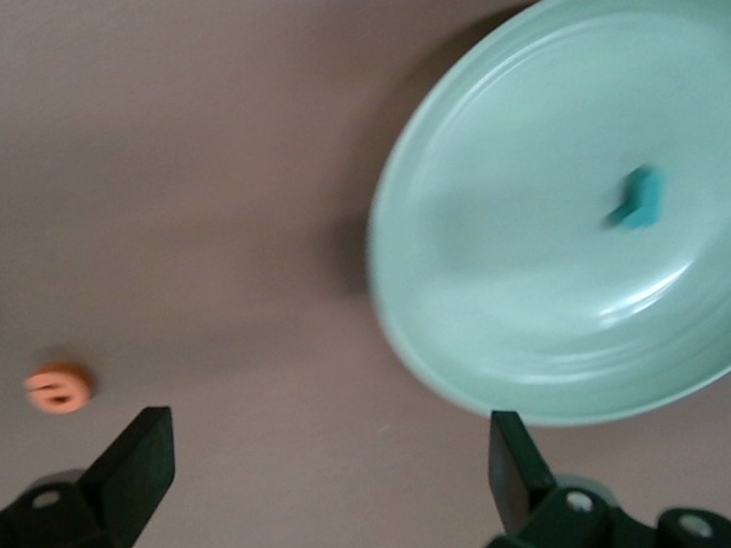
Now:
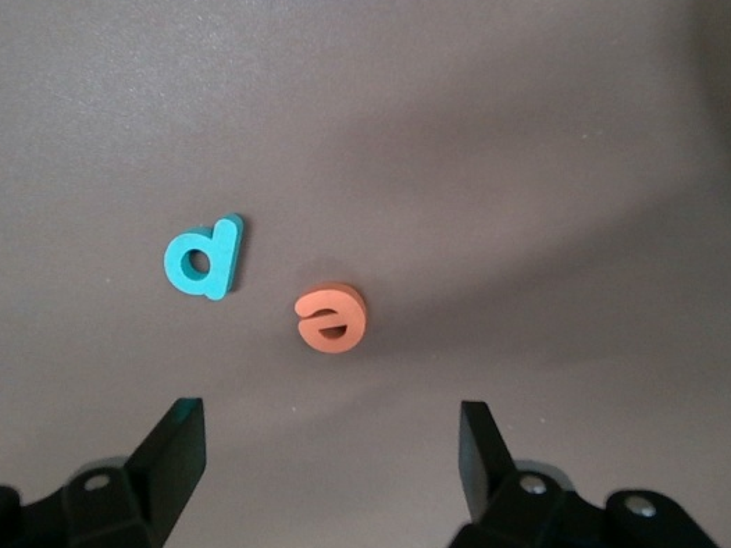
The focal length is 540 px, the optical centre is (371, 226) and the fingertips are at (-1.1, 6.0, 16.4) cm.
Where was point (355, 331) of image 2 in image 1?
[77, 401]
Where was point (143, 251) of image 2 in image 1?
out of view
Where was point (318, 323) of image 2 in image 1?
[48, 393]
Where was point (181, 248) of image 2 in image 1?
out of view
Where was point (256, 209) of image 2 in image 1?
out of view
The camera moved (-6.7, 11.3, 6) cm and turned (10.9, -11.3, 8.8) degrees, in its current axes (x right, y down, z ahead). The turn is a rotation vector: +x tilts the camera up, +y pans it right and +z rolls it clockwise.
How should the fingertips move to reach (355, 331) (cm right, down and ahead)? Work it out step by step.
In image 1: (77, 401)
Lens distortion: small
Without the rotation = (77, 401) rotated by (-10.9, 11.3, -8.8) degrees = (221, 540)
Disparity in y = 540 − 331 = 209 px
Pixels from centre = 540 − 226 = 314 px
Depth = (focal length × move down − pixels from centre × move ahead) / disparity = (540 × 11.3 − 314 × 6) / 209 = (6102 − 1884) / 209 = 4218 / 209 = 20.2 cm
Right of the camera = (x − centre x) × depth / focal length = (355 − 371) × 20.2 / 540 = -0.6 cm
Down from the camera = (y − centre y) × depth / focal length = (331 − 226) × 20.2 / 540 = 3.9 cm
Offset = (right, down, depth) − fingertips = (-0.6, 3.9, 20.2) − (-1.1, 6.0, 16.4) = (0.5, -2.1, 3.8) cm
Between the fingers? no
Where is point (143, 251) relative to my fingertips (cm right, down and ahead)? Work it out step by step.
In image 1: out of view, so can't triangulate
Depth by eye ≈ 20.2 cm
Right of the camera = (x − centre x) × depth / focal length = (143 − 371) × 20.2 / 540 = -8.5 cm
Down from the camera = (y − centre y) × depth / focal length = (251 − 226) × 20.2 / 540 = 0.9 cm
Offset = (right, down, depth) − fingertips = (-8.5, 0.9, 20.2) − (-1.1, 6.0, 16.4) = (-7.4, -5.1, 3.8) cm
Between the fingers? no
